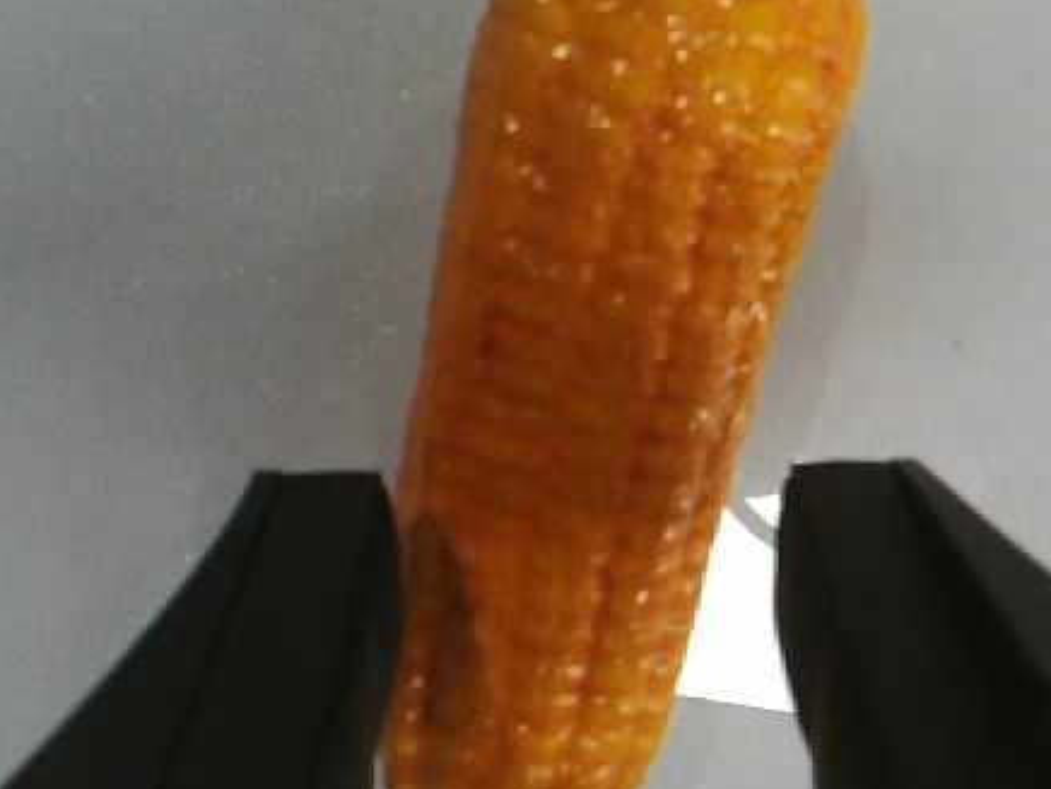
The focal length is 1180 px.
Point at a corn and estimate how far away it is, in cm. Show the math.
Location: (664, 63)
Endpoints: (431, 302), (751, 396)
Size in pixels = sqrt((751 - 431)^2 + (396 - 302)^2) = 334 px
Actual size ≈ 3.8 cm
Distance from the camera = focal length * actual size / size in pixels = 1180 * 3.8 / 334 = 13.4 cm
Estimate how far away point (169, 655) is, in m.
0.084
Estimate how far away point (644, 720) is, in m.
0.141
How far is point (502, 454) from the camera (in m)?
0.131
